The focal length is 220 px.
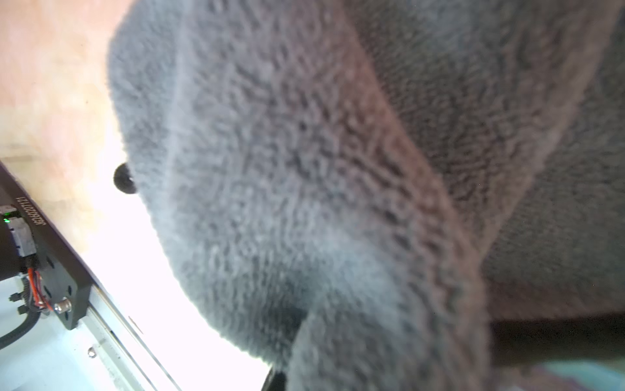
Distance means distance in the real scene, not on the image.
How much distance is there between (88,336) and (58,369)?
4.31 inches

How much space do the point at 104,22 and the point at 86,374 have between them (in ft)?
1.02

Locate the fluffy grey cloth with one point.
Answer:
(304, 168)

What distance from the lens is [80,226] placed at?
186 mm

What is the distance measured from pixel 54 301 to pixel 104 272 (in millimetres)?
87

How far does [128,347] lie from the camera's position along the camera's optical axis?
0.19 metres

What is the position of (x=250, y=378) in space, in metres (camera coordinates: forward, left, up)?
(0.137, 0.039, -0.110)

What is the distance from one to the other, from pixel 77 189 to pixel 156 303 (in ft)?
0.36

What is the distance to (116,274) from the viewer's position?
17.7cm

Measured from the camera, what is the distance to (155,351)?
0.17 metres

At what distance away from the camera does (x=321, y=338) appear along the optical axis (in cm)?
5.7

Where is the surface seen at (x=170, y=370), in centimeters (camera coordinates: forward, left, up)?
(17.2, 11.2, -13.2)

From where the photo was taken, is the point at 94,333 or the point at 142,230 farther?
the point at 94,333

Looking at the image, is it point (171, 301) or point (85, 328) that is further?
point (85, 328)

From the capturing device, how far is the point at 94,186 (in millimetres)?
167

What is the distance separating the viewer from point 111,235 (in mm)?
170

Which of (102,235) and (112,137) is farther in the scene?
(102,235)

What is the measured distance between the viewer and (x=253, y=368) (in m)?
0.14
